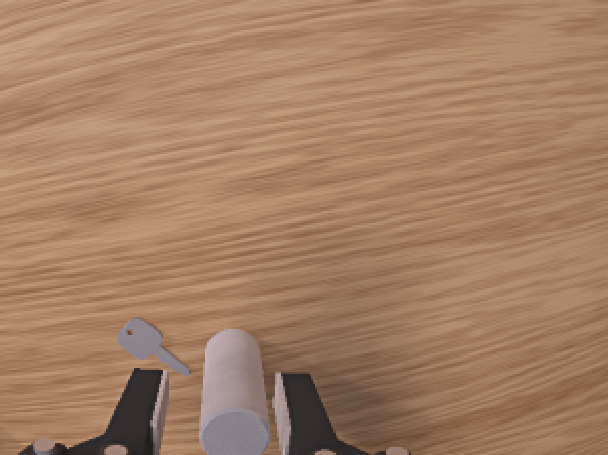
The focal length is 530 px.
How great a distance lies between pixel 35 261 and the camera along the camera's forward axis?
0.273 metres

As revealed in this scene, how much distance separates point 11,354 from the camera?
11.18 inches

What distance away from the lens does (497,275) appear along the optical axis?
31.6cm

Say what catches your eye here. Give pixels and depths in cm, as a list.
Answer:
- key [147,344]: 29.0 cm
- cylinder [234,399]: 22.5 cm

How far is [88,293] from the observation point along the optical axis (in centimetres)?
28.2

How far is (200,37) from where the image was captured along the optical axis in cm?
25.8

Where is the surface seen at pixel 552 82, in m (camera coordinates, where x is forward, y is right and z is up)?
(0.292, 0.153, 0.086)

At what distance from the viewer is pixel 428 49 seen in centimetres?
27.7

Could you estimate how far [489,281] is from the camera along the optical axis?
0.316 meters

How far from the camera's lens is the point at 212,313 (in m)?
0.295
